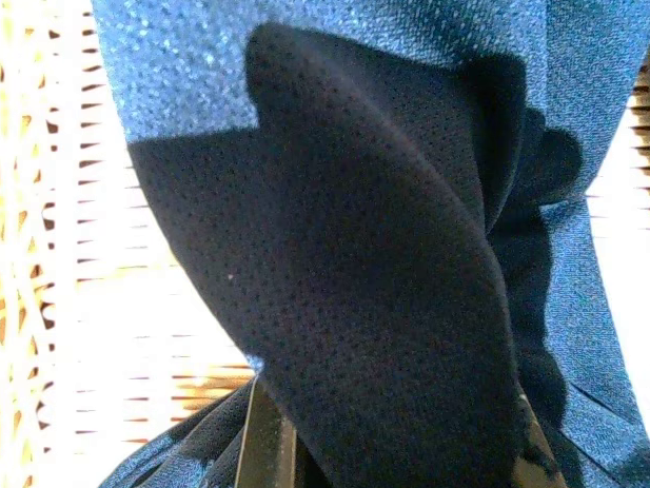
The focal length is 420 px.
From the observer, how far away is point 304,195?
6.9 cm

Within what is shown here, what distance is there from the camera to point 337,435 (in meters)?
0.07

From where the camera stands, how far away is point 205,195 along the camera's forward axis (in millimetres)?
68

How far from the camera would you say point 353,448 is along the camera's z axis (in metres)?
0.07

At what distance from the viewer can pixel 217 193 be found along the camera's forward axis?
0.07 m

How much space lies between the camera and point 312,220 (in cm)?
6.9

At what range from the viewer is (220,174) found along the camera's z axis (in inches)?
2.67
